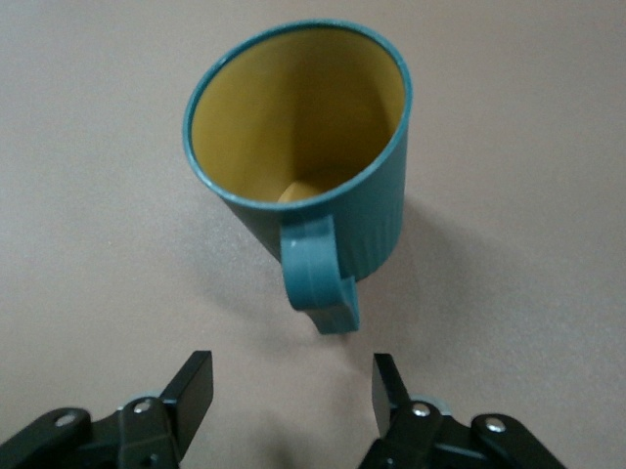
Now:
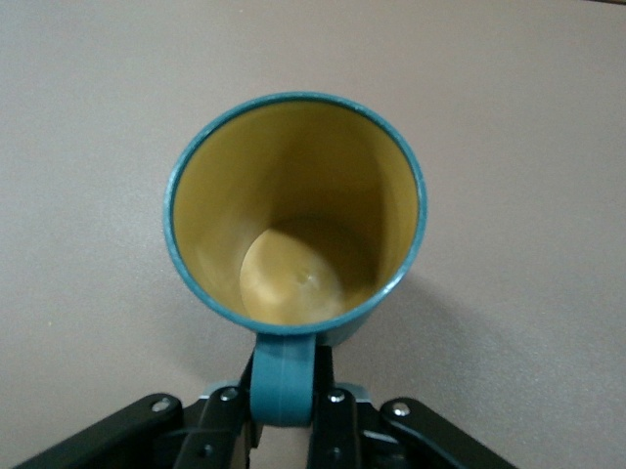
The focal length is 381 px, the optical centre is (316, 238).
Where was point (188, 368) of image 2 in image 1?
[239, 273]
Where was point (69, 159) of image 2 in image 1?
[116, 103]
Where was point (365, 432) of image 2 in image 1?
on the gripper
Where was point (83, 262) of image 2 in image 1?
[136, 189]
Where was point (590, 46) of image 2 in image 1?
out of view
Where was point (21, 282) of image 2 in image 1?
[81, 210]
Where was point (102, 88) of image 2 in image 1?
[141, 39]
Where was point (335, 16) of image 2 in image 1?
out of view
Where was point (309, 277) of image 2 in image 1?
hidden
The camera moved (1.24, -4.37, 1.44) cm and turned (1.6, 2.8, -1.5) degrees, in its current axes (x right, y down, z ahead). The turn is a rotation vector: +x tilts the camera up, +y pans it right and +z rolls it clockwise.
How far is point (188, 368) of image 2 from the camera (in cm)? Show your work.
Match in image 1: (239, 273)
Lens distortion: small
With the camera's turn undone = (239, 273) rotated by (-1.6, -2.8, 1.5) degrees = (218, 282)
Shift in y = 282 - 368 = -86 px
Pixels from centre = 282 - 238 = 44 px
Depth = (focal length * move down - pixels from centre * move ahead) / shift = (381 * (-4.37) - 44 * 1.44) / (-86) = (-1664.97 - 63.36) / (-86) = -1728.33 / (-86) = 20.1 cm
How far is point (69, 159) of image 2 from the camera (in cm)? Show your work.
Match in image 1: (116, 103)
Lens distortion: small
With the camera's turn undone = (116, 103) rotated by (-1.6, -2.8, 1.5) degrees = (97, 106)
Shift in y = 106 - 159 = -53 px
Pixels from centre = 106 - 238 = -132 px
Depth = (focal length * move down - pixels from centre * move ahead) / shift = (381 * (-4.37) - (-132) * 1.44) / (-53) = (-1664.97 - (-190.08)) / (-53) = -1474.89 / (-53) = 27.8 cm
